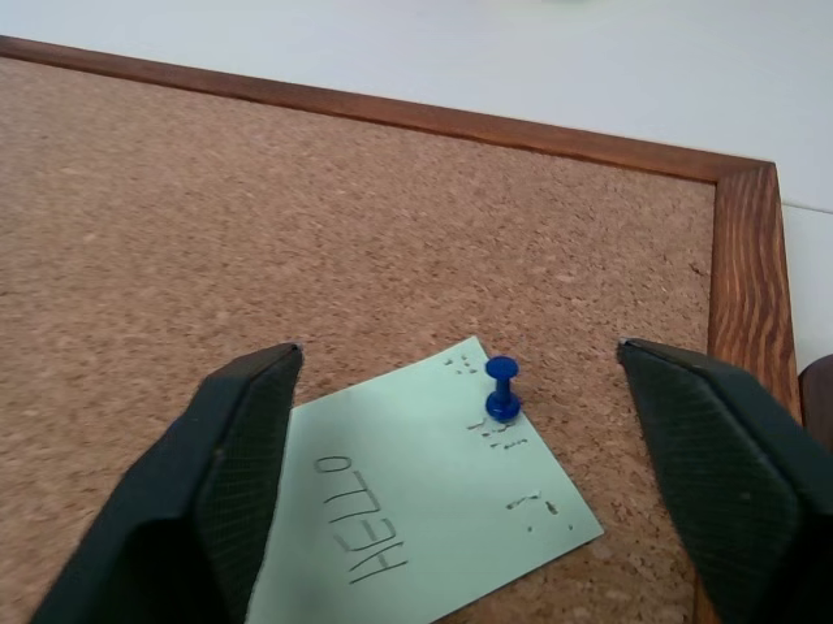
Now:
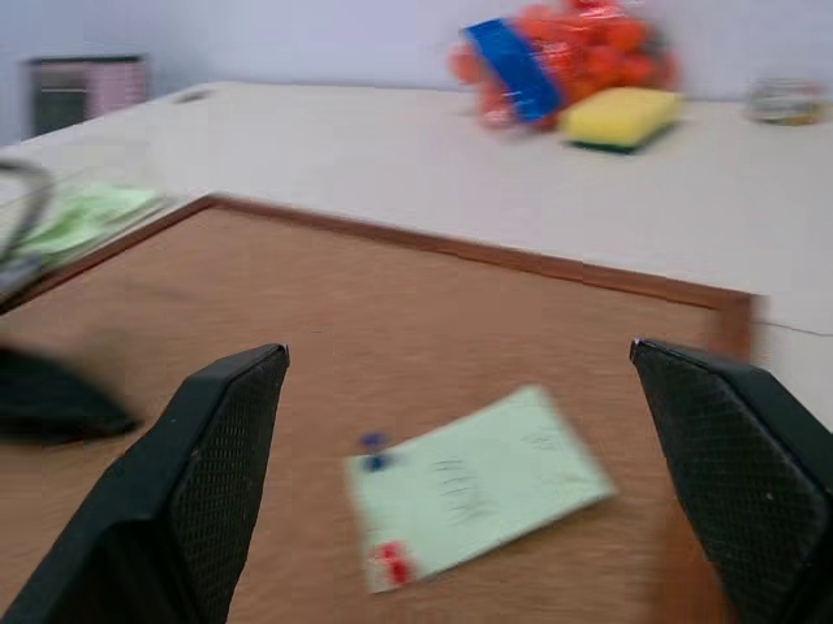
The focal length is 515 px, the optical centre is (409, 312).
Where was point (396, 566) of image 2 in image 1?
out of view
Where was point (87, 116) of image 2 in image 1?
out of view
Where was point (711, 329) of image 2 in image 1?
[712, 212]
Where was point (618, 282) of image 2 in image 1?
[582, 149]
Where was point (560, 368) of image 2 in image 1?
[507, 276]
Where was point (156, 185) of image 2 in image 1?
out of view
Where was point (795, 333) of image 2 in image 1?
[815, 215]
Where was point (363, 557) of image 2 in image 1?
out of view
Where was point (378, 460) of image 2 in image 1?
hidden
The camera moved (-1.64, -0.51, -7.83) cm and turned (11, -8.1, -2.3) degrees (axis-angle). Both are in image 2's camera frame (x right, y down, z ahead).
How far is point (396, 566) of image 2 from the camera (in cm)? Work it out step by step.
Same point in image 1: out of view, so can't triangulate
Depth ~ 15.1 cm
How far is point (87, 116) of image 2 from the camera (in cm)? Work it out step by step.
Same point in image 1: out of view, so can't triangulate
Depth ~ 91.4 cm
